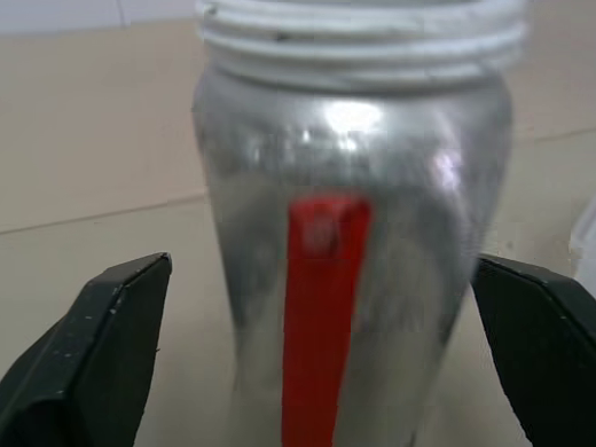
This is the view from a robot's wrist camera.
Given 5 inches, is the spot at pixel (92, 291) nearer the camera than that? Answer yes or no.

Yes.

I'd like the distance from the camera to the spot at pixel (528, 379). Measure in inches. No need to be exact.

3 inches.

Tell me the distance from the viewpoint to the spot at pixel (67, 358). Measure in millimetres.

60 millimetres.

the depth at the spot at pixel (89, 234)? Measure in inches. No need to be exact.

8 inches.

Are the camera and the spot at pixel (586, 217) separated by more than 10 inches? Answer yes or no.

No.

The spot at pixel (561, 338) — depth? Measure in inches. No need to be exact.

3 inches.

